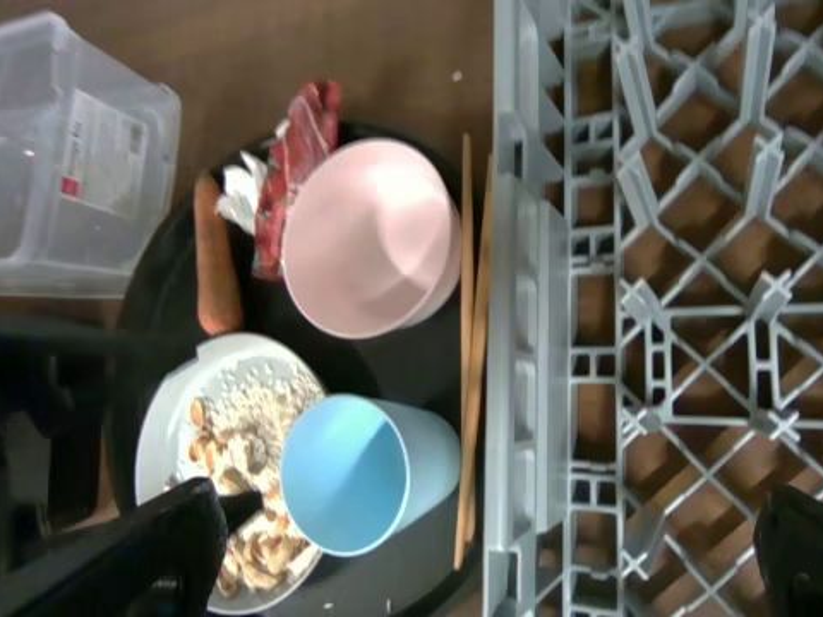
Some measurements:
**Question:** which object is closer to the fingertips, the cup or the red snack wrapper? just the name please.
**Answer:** The cup

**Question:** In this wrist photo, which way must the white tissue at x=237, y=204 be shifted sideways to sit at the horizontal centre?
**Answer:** Right

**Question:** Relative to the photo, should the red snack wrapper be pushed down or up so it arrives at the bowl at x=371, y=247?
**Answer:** Down

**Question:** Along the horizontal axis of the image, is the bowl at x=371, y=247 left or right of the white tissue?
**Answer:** Right

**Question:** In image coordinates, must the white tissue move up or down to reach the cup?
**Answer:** Down

